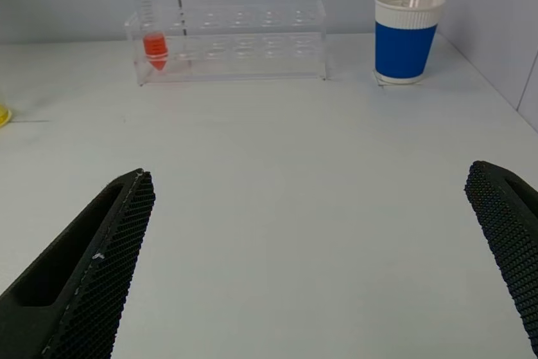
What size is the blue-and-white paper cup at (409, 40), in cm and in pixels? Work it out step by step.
Physical size ≈ 8.7 cm
Endpoints: (409, 7), (409, 83)
Size in pixels = 83 - 7 = 76 px
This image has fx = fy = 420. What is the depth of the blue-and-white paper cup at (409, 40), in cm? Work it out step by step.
Distance from the camera = focal length · physical size / size in pixels = 420 · 8.7 / 76 = 48.1 cm
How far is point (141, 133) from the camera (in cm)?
42.9
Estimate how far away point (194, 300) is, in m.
0.26
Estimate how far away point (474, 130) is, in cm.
41.6
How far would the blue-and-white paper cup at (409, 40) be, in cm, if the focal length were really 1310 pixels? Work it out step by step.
Distance from the camera = focal length · physical size / size in pixels = 1310 · 8.7 / 76 = 150.0 cm
